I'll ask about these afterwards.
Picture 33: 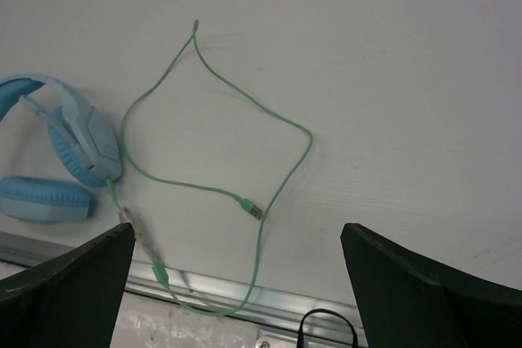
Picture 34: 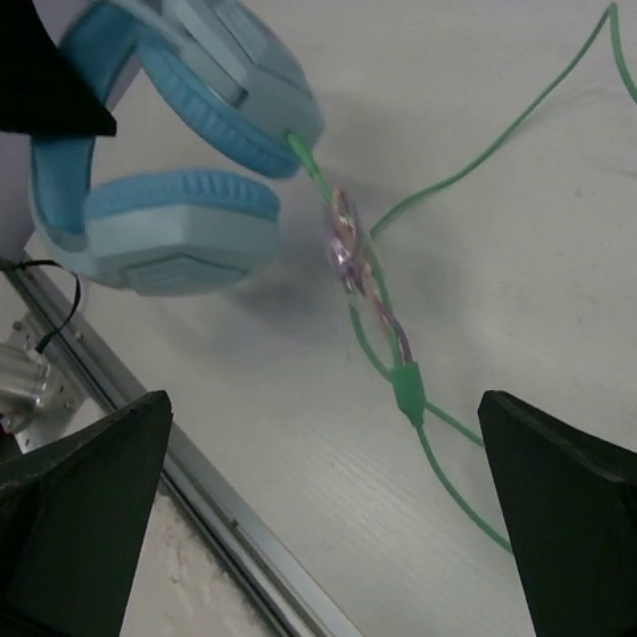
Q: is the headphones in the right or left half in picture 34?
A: left
